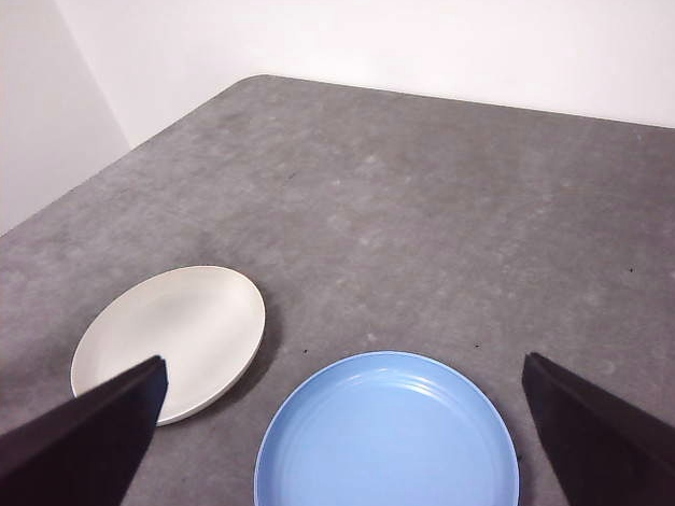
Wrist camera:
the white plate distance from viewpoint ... 52.2 cm
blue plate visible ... true
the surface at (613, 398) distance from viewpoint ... 9.6 cm
